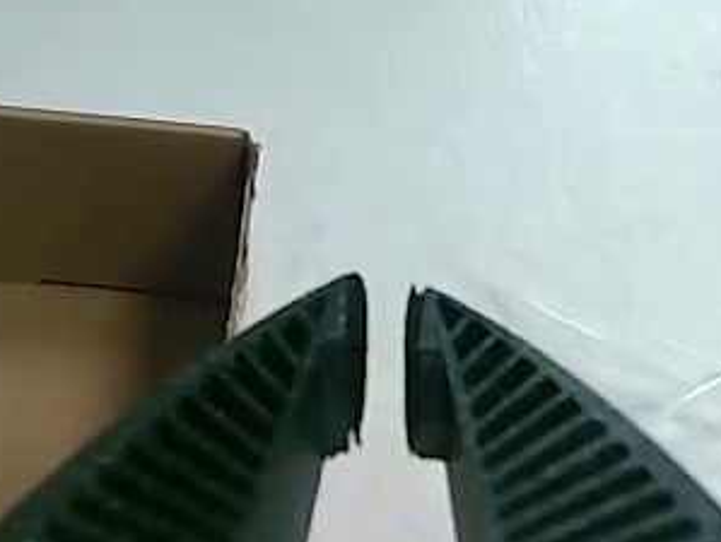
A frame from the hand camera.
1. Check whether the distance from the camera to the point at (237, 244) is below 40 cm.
Yes
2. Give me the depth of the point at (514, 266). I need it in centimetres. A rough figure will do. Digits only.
33
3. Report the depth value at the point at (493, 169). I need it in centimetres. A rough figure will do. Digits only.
36
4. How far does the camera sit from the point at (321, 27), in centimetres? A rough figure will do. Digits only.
42
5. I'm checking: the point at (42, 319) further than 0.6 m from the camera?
No
